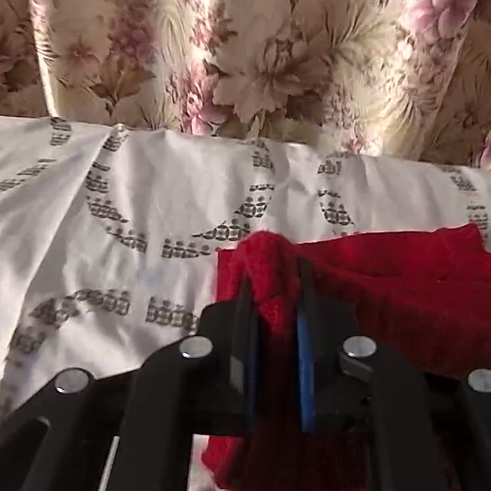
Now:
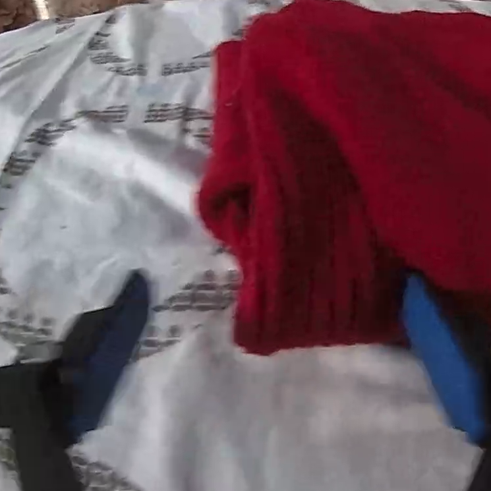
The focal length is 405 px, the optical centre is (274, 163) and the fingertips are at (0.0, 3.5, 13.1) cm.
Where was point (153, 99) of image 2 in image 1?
[153, 290]
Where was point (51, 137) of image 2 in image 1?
[55, 317]
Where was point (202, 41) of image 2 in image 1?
[204, 210]
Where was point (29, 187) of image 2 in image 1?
[39, 372]
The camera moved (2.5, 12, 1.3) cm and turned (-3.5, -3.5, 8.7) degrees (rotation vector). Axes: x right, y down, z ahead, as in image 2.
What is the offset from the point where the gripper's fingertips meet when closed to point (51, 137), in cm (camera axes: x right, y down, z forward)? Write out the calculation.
In image 1: (55, 317)
Lens distortion: too large to triangulate
Depth by eye: about 22.1 cm
Right of the camera: about -13.7 cm
Down from the camera: about -1.6 cm
Offset = (right, down, depth) - fingertips = (-13.7, -1.6, 22.1) - (0.0, 3.5, 13.1) = (-13.7, -5.1, 9.0) cm
Between the fingers? no
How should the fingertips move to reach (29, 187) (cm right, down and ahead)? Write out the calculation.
In image 1: (39, 372)
Lens distortion: too large to triangulate
Depth by eye: about 19.3 cm
Right of the camera: about -13.5 cm
Down from the camera: about 1.3 cm
Offset = (right, down, depth) - fingertips = (-13.5, 1.3, 19.3) - (0.0, 3.5, 13.1) = (-13.5, -2.2, 6.2) cm
Between the fingers? no
